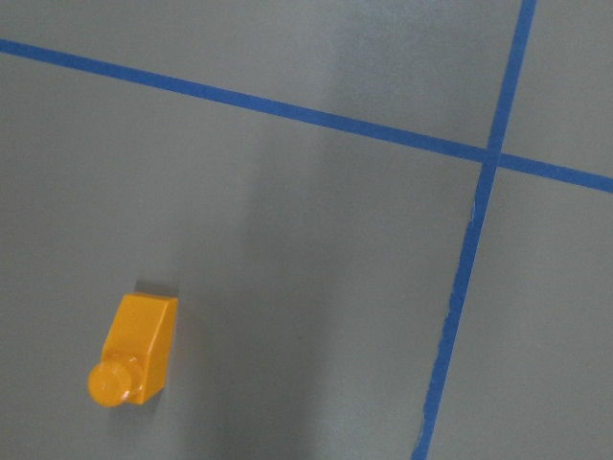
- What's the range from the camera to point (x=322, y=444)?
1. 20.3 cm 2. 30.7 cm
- 2.
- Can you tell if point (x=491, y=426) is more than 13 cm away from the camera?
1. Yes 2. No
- 1.
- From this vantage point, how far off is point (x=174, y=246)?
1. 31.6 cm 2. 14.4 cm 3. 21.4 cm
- 1.
